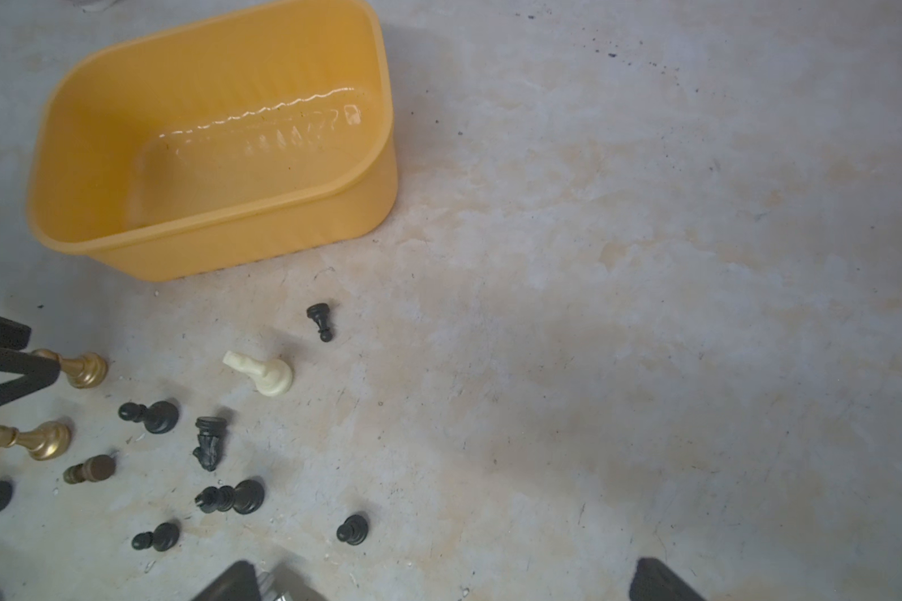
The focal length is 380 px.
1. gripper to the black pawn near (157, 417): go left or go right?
left
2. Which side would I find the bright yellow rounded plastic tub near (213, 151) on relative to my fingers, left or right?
left
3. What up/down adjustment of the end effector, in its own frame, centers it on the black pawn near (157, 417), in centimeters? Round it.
6 cm down
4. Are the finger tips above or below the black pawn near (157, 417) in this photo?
below
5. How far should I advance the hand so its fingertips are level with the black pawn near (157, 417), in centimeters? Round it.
14 cm
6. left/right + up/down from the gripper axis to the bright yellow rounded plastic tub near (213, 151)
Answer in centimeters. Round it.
20 cm left, then 8 cm up
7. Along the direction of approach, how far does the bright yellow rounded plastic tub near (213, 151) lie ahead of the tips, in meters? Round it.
0.29 m
